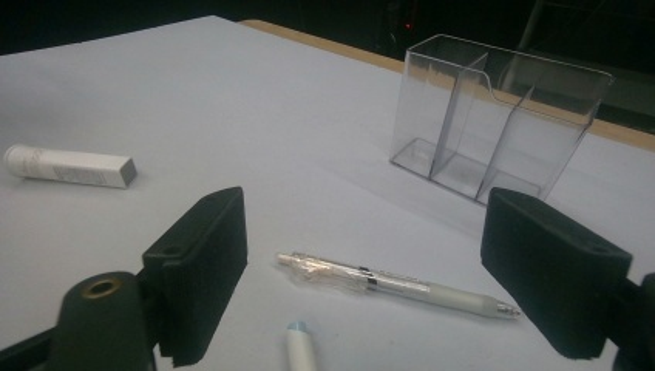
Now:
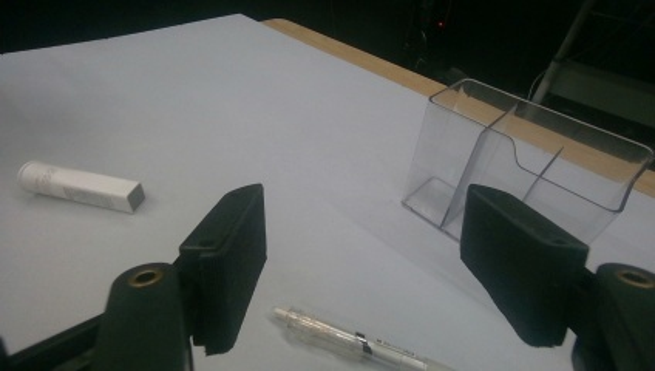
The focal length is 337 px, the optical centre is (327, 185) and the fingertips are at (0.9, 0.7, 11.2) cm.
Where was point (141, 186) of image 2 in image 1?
[132, 161]
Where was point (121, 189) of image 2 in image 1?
[112, 164]
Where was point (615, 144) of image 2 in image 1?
[577, 76]
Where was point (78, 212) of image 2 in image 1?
[69, 191]
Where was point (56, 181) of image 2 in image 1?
[45, 161]
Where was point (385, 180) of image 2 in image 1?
[371, 145]
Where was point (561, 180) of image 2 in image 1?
[535, 107]
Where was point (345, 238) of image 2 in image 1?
[339, 193]
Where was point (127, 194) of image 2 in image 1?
[119, 168]
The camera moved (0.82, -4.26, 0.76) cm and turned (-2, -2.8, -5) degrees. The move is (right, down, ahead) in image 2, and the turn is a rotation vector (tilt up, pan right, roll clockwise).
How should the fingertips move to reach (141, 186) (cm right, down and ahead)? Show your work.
Match in image 1: (132, 161)
Lens distortion: small
Corrected for the turn = (132, 161) rotated by (2, 2.8, 5) degrees = (156, 134)
Disparity in y = 134 − 186 = -52 px
Pixels from centre = 134 − 185 = -51 px
Depth = (focal length × move down − pixels from centre × move ahead) / disparity = (337 × (-4.26) − (-51) × 0.76) / (-52) = (-1435.62 − (-38.76)) / (-52) = -1396.86 / (-52) = 26.9 cm
Right of the camera ≈ -15.0 cm
Down from the camera ≈ 0.1 cm
From the fingertips = (right, down, depth) − fingertips = (-15.0, 0.1, 26.9) − (0.9, 0.7, 11.2) = (-15.9, -0.6, 15.7) cm
Between the fingers? no
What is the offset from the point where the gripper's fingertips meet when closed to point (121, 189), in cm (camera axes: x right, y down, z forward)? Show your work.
Match in image 1: (112, 164)
Lens distortion: small
Corrected for the turn = (112, 164) rotated by (2, 2.8, 5) degrees = (137, 135)
Disparity in y = 135 − 189 = -54 px
Pixels from centre = 135 − 185 = -50 px
Depth = (focal length × move down − pixels from centre × move ahead) / disparity = (337 × (-4.26) − (-50) × 0.76) / (-54) = (-1435.62 − (-38)) / (-54) = -1397.62 / (-54) = 25.9 cm
Right of the camera ≈ -16.0 cm
Down from the camera ≈ 0.3 cm
From the fingertips = (right, down, depth) − fingertips = (-16.0, 0.3, 25.9) − (0.9, 0.7, 11.2) = (-16.9, -0.4, 14.7) cm
Between the fingers? no
